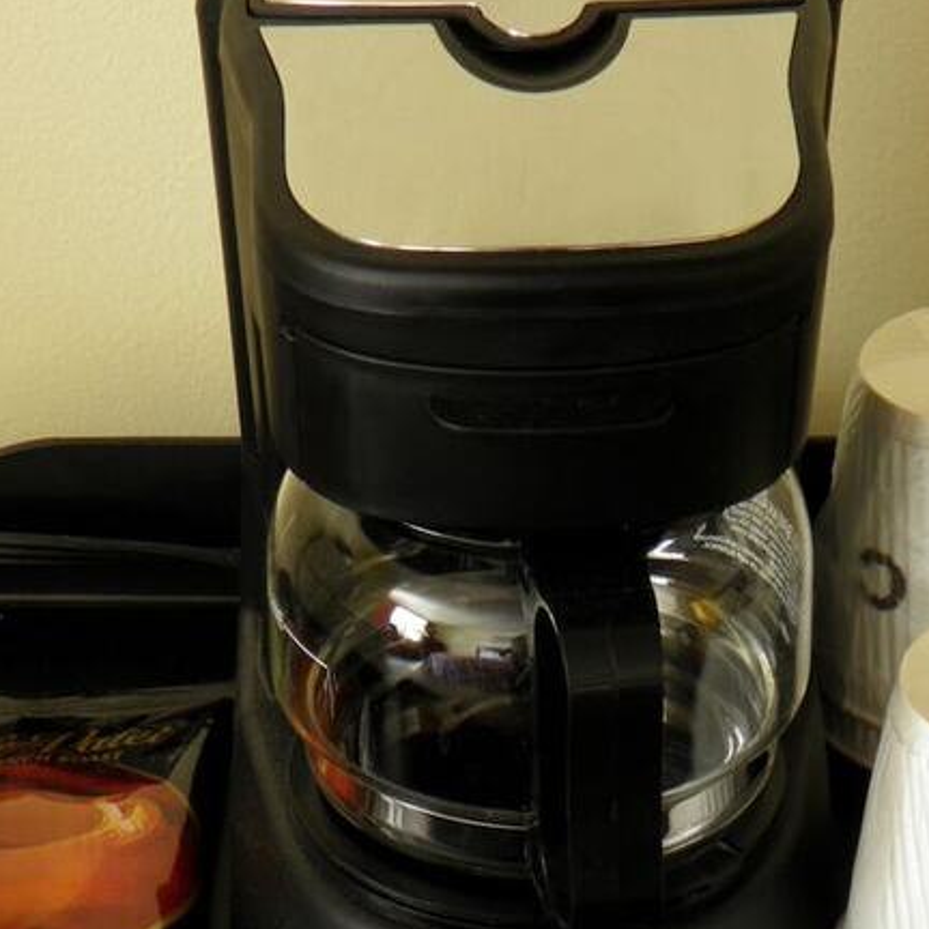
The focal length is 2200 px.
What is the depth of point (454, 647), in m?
0.716
